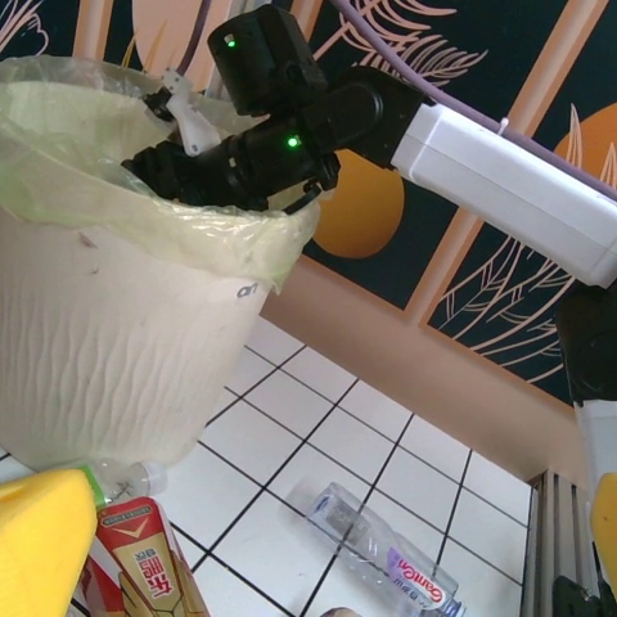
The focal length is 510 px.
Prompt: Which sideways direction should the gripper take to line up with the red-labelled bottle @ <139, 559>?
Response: Left

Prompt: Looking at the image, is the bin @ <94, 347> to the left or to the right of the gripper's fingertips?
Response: Left

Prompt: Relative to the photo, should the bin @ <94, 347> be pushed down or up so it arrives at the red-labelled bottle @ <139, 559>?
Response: Down

